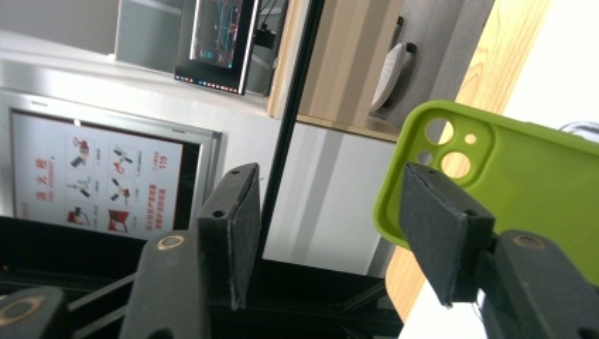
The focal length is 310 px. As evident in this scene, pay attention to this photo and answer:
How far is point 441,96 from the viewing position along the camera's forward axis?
1.400 m

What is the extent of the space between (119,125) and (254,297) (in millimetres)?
853

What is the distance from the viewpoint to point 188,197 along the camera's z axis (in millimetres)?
1296

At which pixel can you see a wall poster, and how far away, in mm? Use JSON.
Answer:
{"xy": [99, 181], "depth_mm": 1223}

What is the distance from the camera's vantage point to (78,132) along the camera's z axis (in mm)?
1153

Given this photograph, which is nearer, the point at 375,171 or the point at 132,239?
the point at 132,239

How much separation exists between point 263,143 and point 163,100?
1.368ft

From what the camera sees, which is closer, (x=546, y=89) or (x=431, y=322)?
(x=546, y=89)

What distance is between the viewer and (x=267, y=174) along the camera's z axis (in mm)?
1318

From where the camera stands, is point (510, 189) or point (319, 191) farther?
point (319, 191)

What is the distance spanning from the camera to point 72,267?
3.645 feet

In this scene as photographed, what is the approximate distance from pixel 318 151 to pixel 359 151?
0.602 feet

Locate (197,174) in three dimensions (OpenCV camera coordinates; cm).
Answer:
(-42.8, 2.2, 126.6)

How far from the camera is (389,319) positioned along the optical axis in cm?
123.3

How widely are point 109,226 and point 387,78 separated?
62.02 inches

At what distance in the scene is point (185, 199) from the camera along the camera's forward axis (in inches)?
51.06

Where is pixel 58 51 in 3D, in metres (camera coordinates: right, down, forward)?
(-1.233, -0.599, 1.548)

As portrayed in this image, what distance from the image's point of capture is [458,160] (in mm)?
299
